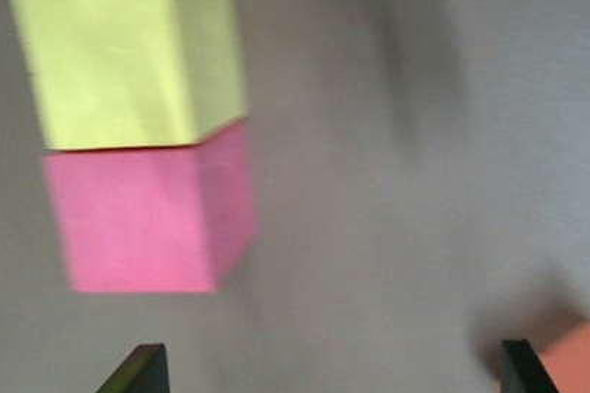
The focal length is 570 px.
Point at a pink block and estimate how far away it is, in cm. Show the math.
Location: (154, 219)
Opposite edges: (62, 234), (253, 201)
Apparent size = sqrt((253 - 62)^2 + (234 - 201)^2) = 194 px
True size ≈ 8.1 cm
Depth = focal length * true size / apparent size = 570 * 8.1 / 194 = 23.8 cm
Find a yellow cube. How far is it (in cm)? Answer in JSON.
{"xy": [133, 59], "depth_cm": 20.4}
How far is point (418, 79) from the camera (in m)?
0.250
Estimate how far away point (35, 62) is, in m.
0.210
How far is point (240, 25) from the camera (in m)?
0.255
